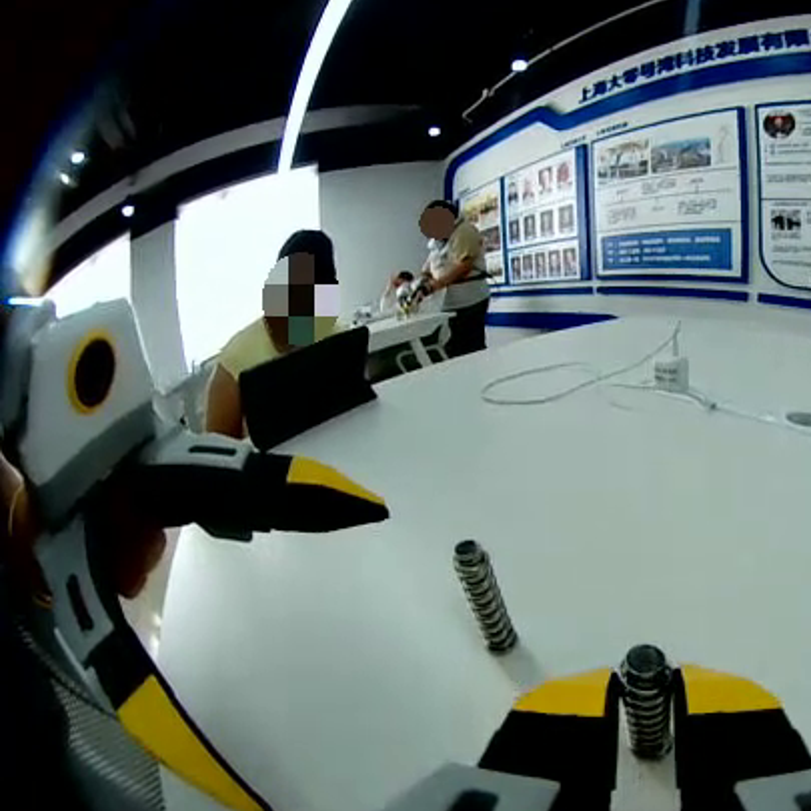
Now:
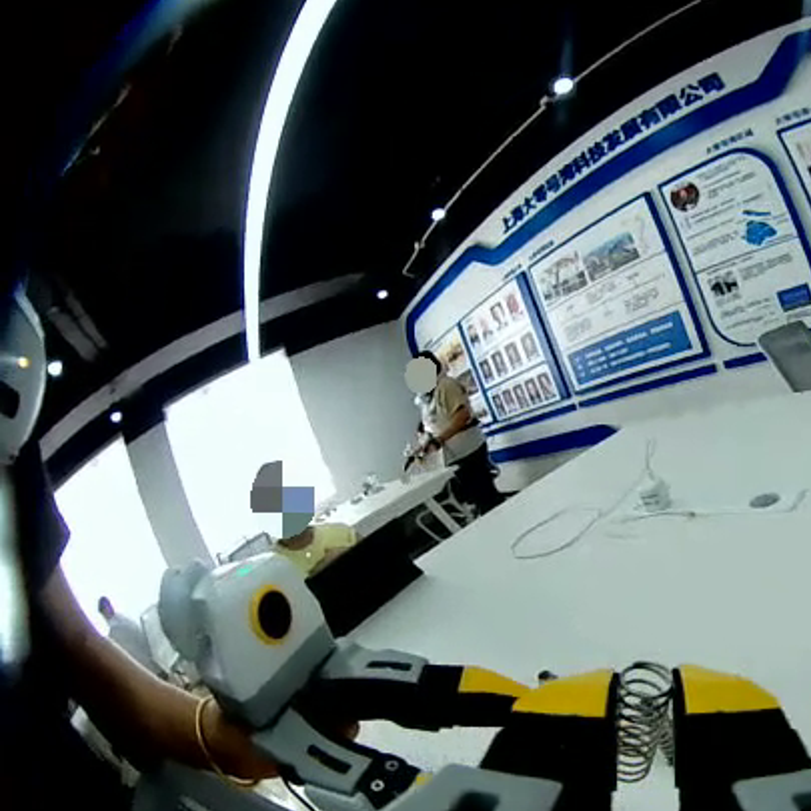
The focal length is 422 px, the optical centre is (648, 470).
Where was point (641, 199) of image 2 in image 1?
[733, 111]
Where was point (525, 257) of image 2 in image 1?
[593, 131]
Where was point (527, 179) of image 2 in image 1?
[623, 58]
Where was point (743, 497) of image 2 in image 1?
[778, 408]
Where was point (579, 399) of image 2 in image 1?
[599, 284]
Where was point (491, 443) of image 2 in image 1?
[494, 304]
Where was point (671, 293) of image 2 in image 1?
[730, 210]
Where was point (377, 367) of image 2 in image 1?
[406, 204]
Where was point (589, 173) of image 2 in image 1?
[689, 71]
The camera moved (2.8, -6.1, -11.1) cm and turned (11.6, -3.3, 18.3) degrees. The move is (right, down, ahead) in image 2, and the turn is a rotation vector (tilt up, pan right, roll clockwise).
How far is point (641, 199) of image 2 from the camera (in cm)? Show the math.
In image 1: (733, 111)
Lens distortion: too large to triangulate
Depth by eye ~ 211.5 cm
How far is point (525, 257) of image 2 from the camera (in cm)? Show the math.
In image 1: (593, 131)
Lens distortion: too large to triangulate
Depth by eye ~ 278.0 cm
